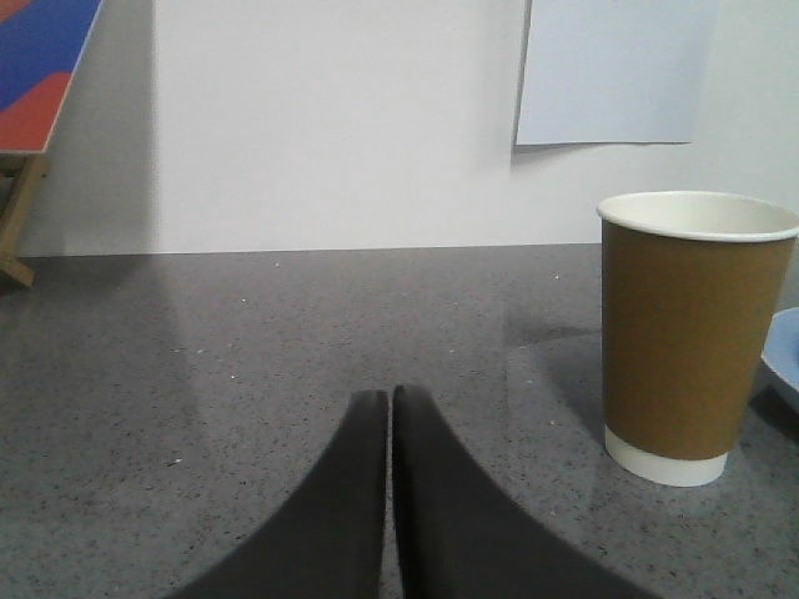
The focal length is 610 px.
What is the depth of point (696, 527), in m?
0.277
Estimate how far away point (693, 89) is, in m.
0.657
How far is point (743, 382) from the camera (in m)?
0.284
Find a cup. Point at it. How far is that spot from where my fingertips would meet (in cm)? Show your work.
Where the fingertips would meet: at (388, 425), depth ≈ 12.0 cm
Cup: at (694, 261), depth ≈ 26.1 cm
Forward = object depth − fingertip depth = 26.1 − 12.0 = 14.1 cm
Right of the fingertips ≈ 12.9 cm
Down from the fingertips ≈ -3.5 cm
Straight-line distance = √(forward² + right² + down²) = √(14.1² + 12.9² + (-3.5)²) = 19.4 cm
